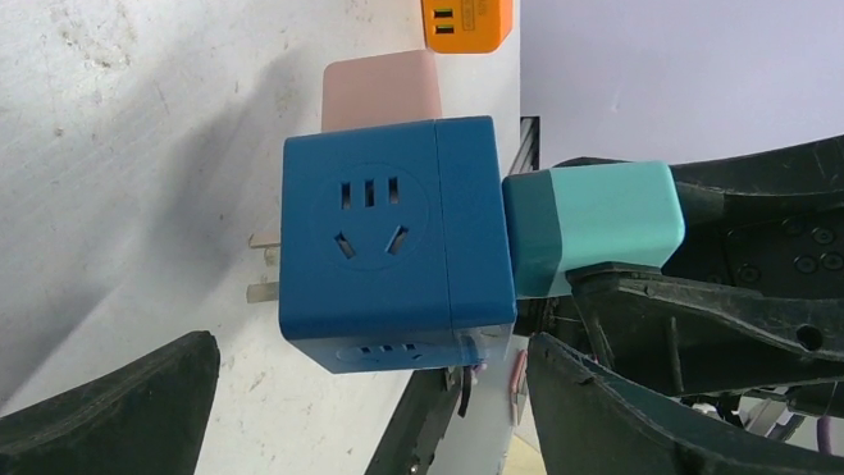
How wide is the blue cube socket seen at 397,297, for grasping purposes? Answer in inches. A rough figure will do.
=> around 2in
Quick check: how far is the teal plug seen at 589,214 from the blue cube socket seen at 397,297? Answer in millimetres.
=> around 55mm
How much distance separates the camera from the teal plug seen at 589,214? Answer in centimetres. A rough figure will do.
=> around 14cm
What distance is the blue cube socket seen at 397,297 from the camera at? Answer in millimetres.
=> around 133mm
